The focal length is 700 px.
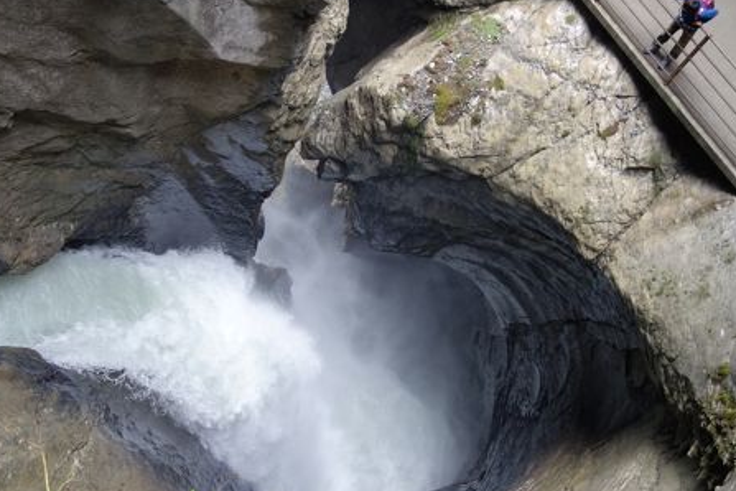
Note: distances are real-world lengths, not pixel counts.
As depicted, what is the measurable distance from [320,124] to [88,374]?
4.41m

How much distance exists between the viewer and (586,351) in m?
9.26

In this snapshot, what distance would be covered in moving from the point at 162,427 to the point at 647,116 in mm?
6607

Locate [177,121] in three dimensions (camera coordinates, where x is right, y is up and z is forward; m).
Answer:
(-2.23, 1.45, 8.09)

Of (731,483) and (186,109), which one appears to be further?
(186,109)

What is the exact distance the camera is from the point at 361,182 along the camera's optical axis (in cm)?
1035

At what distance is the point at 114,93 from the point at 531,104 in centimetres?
451

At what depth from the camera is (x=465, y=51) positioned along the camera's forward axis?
27.1 ft

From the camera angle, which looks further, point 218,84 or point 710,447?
point 218,84

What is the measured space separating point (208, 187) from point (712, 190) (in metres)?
6.09

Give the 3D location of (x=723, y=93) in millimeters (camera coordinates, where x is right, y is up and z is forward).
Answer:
(3877, 1663, 7942)

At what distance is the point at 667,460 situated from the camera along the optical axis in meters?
6.42

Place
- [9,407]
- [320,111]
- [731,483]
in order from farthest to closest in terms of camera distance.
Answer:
[320,111]
[9,407]
[731,483]

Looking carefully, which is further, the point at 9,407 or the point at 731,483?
the point at 9,407

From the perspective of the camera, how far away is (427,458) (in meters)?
12.0

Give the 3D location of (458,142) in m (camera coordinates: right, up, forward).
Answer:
(1.02, 1.17, 8.10)

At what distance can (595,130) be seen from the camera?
7.91m

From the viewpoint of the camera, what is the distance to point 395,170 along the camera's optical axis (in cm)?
921

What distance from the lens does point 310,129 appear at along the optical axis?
978 centimetres

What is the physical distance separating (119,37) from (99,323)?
3.86m

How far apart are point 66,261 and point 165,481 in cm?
328

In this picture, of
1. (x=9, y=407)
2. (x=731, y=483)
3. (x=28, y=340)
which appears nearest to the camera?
(x=731, y=483)

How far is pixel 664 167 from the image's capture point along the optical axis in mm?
7862
